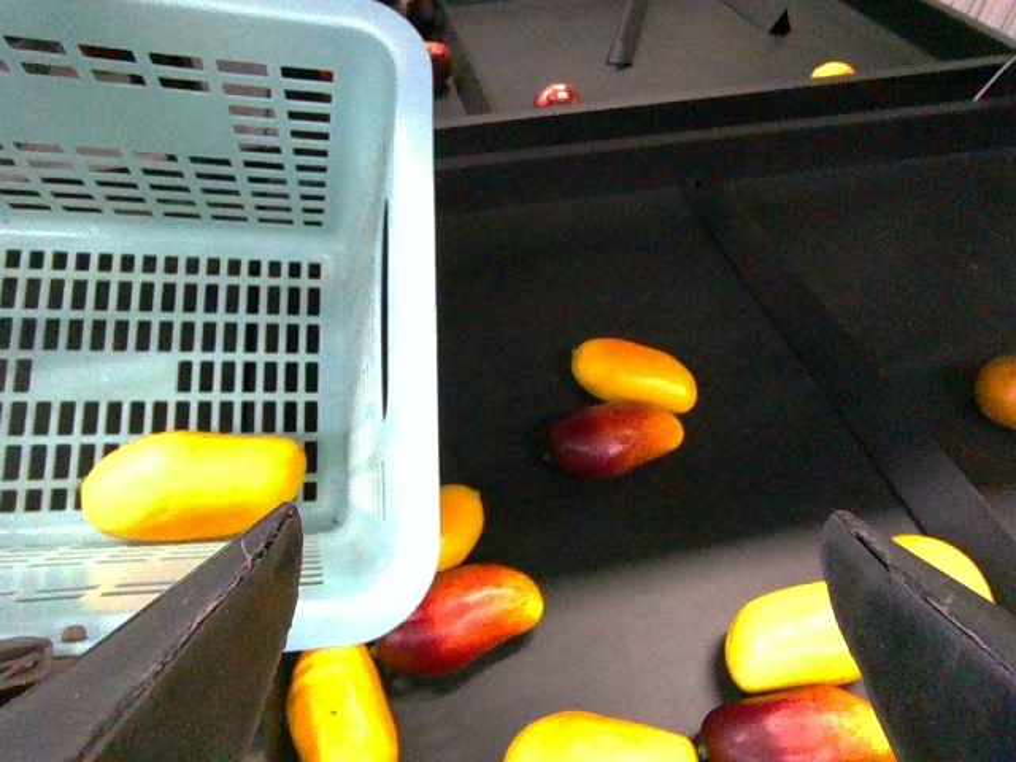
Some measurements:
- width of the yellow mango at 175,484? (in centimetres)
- Approx. 6.3 centimetres.
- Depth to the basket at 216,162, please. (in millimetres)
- Approx. 377 millimetres.
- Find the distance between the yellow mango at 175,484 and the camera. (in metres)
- Approx. 0.357 metres.
